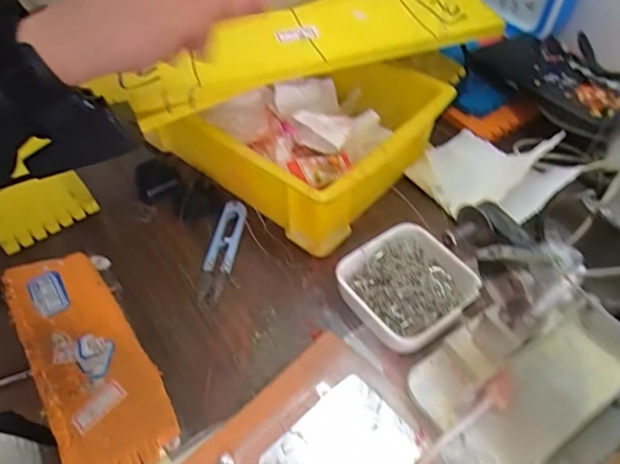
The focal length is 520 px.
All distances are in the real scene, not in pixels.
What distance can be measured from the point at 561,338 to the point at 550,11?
355 millimetres

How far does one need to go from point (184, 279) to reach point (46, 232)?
0.13 m

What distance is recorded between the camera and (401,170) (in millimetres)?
465

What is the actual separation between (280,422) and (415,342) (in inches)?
3.99

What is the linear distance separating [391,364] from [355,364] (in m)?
0.02

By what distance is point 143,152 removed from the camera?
0.46 m

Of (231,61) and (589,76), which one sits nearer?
(231,61)

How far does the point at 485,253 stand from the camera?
10.37 inches

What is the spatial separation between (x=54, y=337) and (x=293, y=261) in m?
0.18

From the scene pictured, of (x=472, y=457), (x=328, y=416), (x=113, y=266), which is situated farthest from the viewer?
(x=113, y=266)

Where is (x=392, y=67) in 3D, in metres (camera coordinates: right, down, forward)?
(0.071, -0.141, 0.449)

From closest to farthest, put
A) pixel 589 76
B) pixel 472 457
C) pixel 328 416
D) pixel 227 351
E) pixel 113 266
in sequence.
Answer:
pixel 472 457 < pixel 328 416 < pixel 227 351 < pixel 113 266 < pixel 589 76

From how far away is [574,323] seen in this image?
0.34m

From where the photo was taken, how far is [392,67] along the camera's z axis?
449 millimetres

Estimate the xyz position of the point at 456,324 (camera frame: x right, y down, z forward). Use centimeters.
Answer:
(9.7, 6.2, 34.8)

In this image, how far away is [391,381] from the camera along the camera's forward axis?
34.7cm

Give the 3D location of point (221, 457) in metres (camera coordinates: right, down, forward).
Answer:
(-0.053, 0.136, 0.313)

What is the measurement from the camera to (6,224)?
43.9 centimetres

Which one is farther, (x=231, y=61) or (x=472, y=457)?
(x=231, y=61)

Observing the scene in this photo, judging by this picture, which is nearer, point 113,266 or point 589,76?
point 113,266

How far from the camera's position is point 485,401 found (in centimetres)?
31.0

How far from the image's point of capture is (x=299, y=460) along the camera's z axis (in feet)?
1.04

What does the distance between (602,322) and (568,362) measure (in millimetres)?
35
